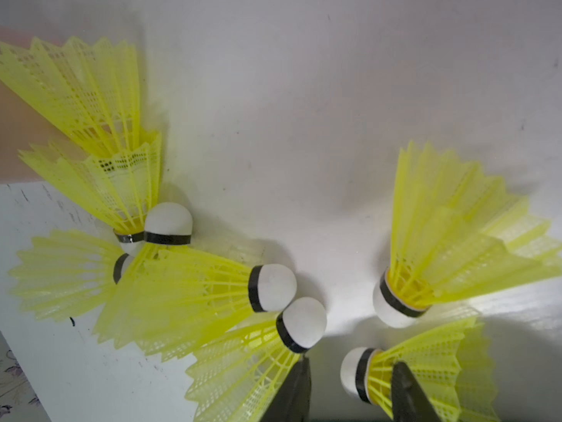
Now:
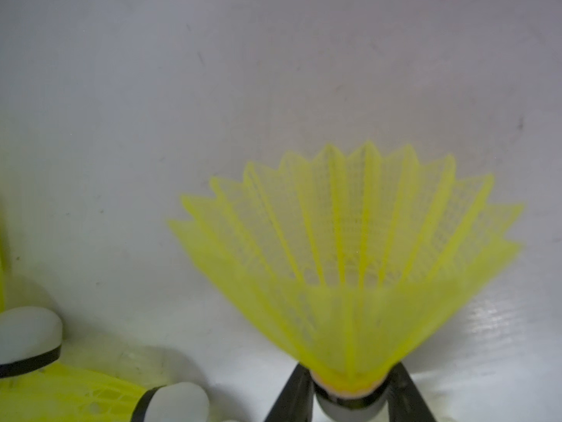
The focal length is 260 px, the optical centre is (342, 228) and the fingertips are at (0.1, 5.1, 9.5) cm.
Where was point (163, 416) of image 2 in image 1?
[271, 277]
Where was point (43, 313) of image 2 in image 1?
[183, 209]
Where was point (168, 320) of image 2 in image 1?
[274, 217]
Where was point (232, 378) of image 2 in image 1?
[313, 267]
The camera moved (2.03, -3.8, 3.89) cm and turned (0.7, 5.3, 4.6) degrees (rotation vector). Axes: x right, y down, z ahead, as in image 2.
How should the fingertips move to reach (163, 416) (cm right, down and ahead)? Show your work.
In image 1: (271, 277)
Lens distortion: small
With the camera's turn undone = (271, 277) rotated by (-0.7, -5.3, -4.6) degrees = (249, 289)
Parallax in y = 289 - 416 = -127 px
Pixels from centre = 289 - 228 = 61 px
Depth = (focal length * move down - pixels from centre * move ahead) / parallax = (260 * (-3.8) - 61 * 3.89) / (-127) = (-988 - 237.29) / (-127) = -1225.29 / (-127) = 9.6 cm
Right of the camera: about -6.7 cm
Down from the camera: about 6.5 cm
Offset = (right, down, depth) - fingertips = (-6.7, 6.5, 9.6) - (0.1, 5.1, 9.5) = (-6.8, 1.4, 0.1) cm
If I closed now, would that point be between the fingertips? no
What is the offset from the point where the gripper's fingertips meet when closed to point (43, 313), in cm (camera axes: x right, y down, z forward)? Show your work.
In image 1: (183, 209)
Lens distortion: small
With the camera's turn undone = (183, 209) rotated by (-0.7, -5.3, -4.6) degrees = (147, 226)
Parallax in x = 147 - 43 = 104 px
Pixels from centre = 147 - 342 = -195 px
Depth = (focal length * move right - pixels from centre * move ahead) / parallax = (260 * 2.03 - (-195) * 3.89) / 104 = (527.8 - (-758.55)) / 104 = 1286.35 / 104 = 12.4 cm
Right of the camera: about -14.3 cm
Down from the camera: about 3.8 cm
Offset = (right, down, depth) - fingertips = (-14.3, 3.8, 12.4) - (0.1, 5.1, 9.5) = (-14.4, -1.3, 2.9) cm
If I closed now, would that point be between the fingertips? no
